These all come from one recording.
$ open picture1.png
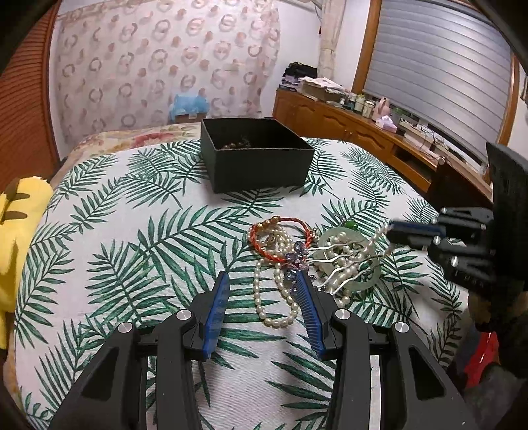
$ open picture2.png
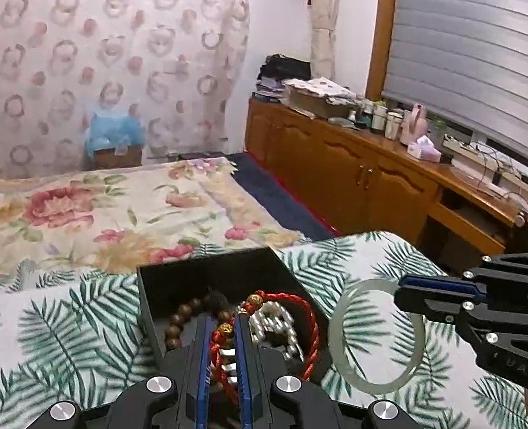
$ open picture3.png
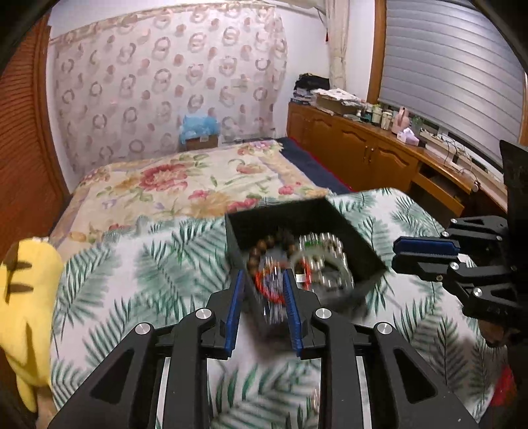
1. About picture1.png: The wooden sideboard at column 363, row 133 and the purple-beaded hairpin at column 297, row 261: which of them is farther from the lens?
the wooden sideboard
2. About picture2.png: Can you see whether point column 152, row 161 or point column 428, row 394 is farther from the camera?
point column 152, row 161
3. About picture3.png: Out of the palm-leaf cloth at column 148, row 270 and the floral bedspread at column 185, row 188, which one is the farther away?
the floral bedspread
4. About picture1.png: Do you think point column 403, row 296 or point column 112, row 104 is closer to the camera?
point column 403, row 296
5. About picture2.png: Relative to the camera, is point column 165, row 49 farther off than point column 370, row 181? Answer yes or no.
yes
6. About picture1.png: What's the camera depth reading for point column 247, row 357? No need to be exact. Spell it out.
twelve centimetres
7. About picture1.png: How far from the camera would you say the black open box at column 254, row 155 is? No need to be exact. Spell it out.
twenty-one centimetres
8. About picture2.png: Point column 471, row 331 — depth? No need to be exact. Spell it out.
thirteen centimetres
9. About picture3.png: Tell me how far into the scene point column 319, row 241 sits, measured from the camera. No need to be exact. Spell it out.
twenty-four centimetres
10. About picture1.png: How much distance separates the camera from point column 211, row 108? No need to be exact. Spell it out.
one hundred eighty-one centimetres
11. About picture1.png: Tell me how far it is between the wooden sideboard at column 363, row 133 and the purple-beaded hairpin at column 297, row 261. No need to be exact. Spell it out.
one hundred forty-five centimetres
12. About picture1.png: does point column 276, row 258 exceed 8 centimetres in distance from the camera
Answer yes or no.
yes
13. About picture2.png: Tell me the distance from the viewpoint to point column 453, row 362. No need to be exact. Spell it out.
twenty-seven centimetres
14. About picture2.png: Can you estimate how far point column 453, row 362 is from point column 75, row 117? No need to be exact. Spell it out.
two hundred seven centimetres
